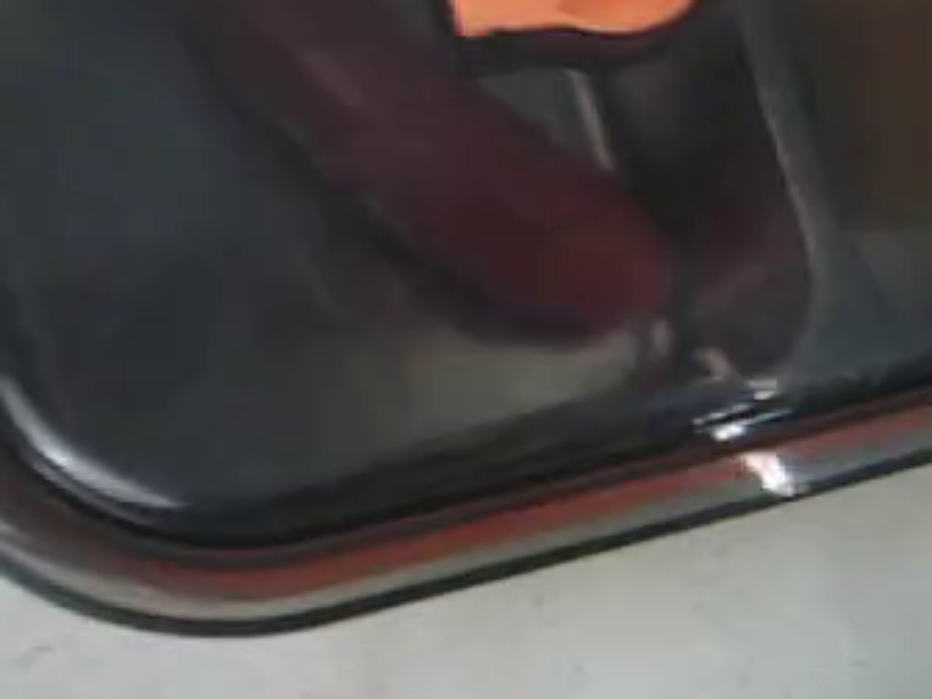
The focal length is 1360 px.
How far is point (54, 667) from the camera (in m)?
0.215
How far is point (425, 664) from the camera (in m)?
0.232
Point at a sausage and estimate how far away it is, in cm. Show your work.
Position in the image: (472, 181)
Opposite edges: (357, 209), (464, 78)
Apparent size = sqrt((464 - 357)^2 + (209 - 78)^2) = 169 px
Real size ≈ 2.8 cm
Depth = focal length * real size / apparent size = 1360 * 2.8 / 169 = 22.5 cm
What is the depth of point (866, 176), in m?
0.218
